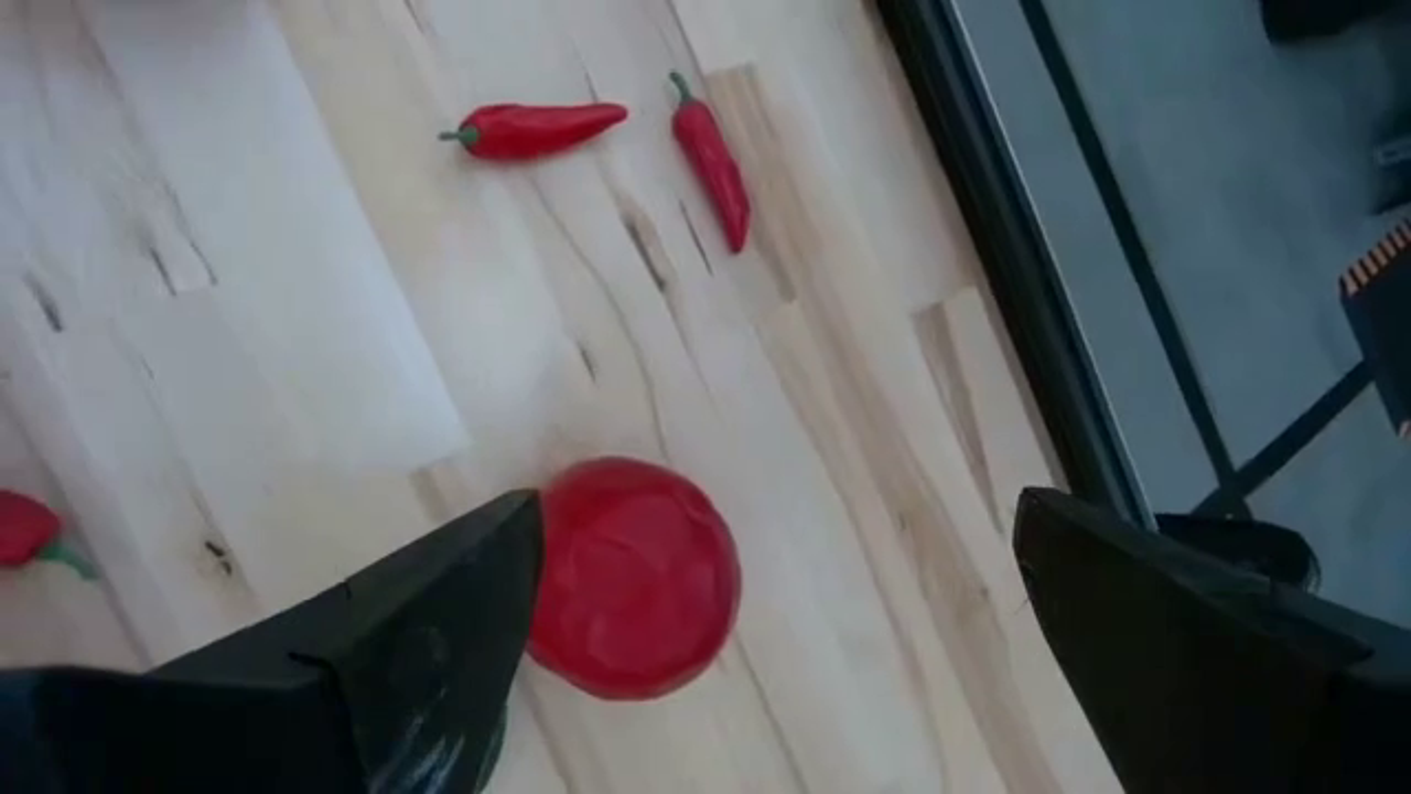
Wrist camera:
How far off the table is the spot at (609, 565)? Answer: ~2.0 inches
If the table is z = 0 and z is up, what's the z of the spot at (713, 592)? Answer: ~2.2 inches
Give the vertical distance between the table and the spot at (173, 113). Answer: ~0.0 inches
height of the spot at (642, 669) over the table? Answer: ~2.1 inches
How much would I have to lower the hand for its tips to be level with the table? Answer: ~5.4 inches
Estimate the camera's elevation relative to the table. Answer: ~9.2 inches
